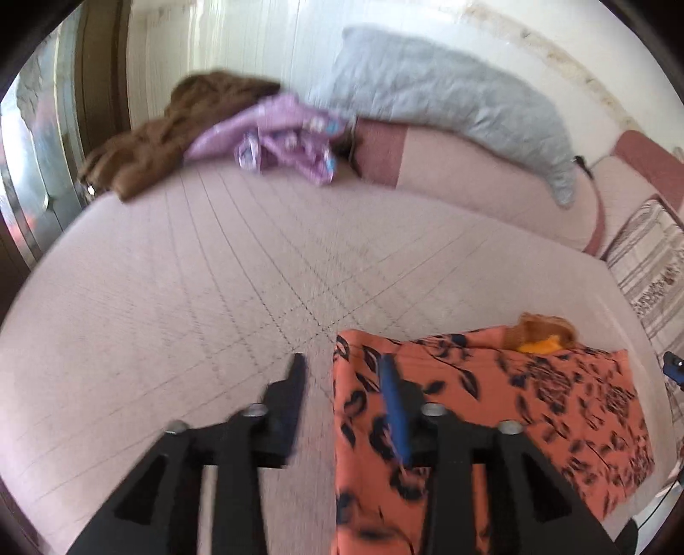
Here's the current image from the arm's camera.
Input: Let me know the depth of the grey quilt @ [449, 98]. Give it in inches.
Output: 13 inches
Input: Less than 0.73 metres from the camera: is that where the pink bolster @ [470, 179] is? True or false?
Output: True
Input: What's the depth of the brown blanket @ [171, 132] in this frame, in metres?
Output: 0.35 metres
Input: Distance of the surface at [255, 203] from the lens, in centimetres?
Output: 33 centimetres
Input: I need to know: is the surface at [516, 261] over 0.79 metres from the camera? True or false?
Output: False
